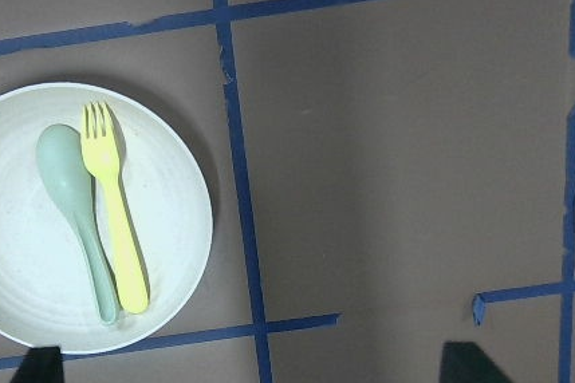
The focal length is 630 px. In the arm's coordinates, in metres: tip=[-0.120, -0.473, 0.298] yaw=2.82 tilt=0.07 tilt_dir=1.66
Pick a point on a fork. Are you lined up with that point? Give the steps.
Fork: pixel (101, 151)
Going straight down, the gripper lands at: (219, 153)
Error right in the image ≈ -0.080 m
Error up in the image ≈ 0.007 m
Image right, in the arm's axes = (cos(yaw), sin(yaw)) = (cos(2.82), sin(2.82)) = (-0.949, 0.316)
Image up, in the arm's axes = (-sin(yaw), cos(yaw)) = (-0.316, -0.949)
Move = error right × image right + error up × image up = -0.080 × (-0.949, 0.316) + 0.007 × (-0.316, -0.949) = (0.074, -0.032) m
New position = tip + move = (-0.120, -0.473) + (0.074, -0.032) = (-0.046, -0.505) m
Distance to move = √(0.074² + (-0.032)²) = 0.081 m
Lined up (within 0.02 m)? 0.081 ≥ 0.02, so no
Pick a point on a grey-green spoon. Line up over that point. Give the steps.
Grey-green spoon: pixel (65, 174)
Going straight down, the gripper lands at: (219, 153)
Error right in the image ≈ -0.108 m
Error up in the image ≈ -0.009 m
Image right, in the arm's axes = (cos(yaw), sin(yaw)) = (cos(2.82), sin(2.82)) = (-0.949, 0.316)
Image up, in the arm's axes = (-sin(yaw), cos(yaw)) = (-0.316, -0.949)
Move = error right × image right + error up × image up = -0.108 × (-0.949, 0.316) + (-0.009) × (-0.316, -0.949) = (0.105, -0.026) m
New position = tip + move = (-0.120, -0.473) + (0.105, -0.026) = (-0.015, -0.499) m
Distance to move = √(0.105² + (-0.026)²) = 0.108 m
Lined up before the move (within 0.02 m)? 0.108 ≥ 0.02, so no
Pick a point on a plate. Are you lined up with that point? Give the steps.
Plate: pixel (8, 252)
Going straight down, the gripper lands at: (219, 153)
Error right in the image ≈ -0.159 m
Error up in the image ≈ -0.071 m
Image right, in the arm's axes = (cos(yaw), sin(yaw)) = (cos(2.82), sin(2.82)) = (-0.949, 0.316)
Image up, in the arm's axes = (-sin(yaw), cos(yaw)) = (-0.316, -0.949)
Move = error right × image right + error up × image up = -0.159 × (-0.949, 0.316) + (-0.071) × (-0.316, -0.949) = (0.173, 0.017) m
New position = tip + move = (-0.120, -0.473) + (0.173, 0.017) = (0.053, -0.456) m
Distance to move = √(0.173² + 0.017²) = 0.174 m
Lined up (within 0.02 m)? 0.174 ≥ 0.02, so no
